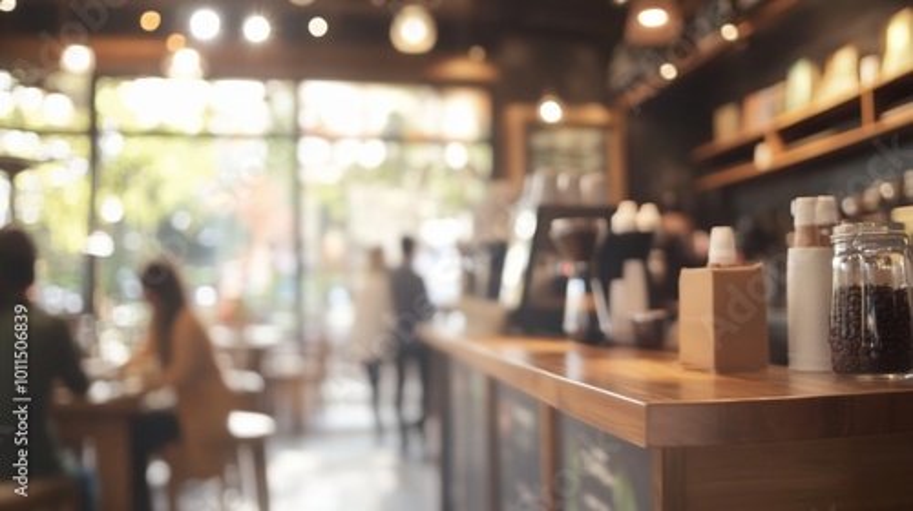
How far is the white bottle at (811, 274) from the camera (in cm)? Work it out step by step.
Edges: (812, 197), (807, 371)
Physical span ~ 29.2 cm
Apparent span = sqrt((812 - 807)**2 + (371 - 197)**2) = 174 px
Focal length ~ 820 px
Distance = focal length * physical span / apparent span = 820 * 29.2 / 174 = 137.6 cm
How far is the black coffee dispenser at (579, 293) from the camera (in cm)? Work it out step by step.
Edges: (578, 217), (578, 340)
Physical span ~ 32.6 cm
Apparent span = 340 - 217 = 123 px
Distance = focal length * physical span / apparent span = 820 * 32.6 / 123 = 217.3 cm
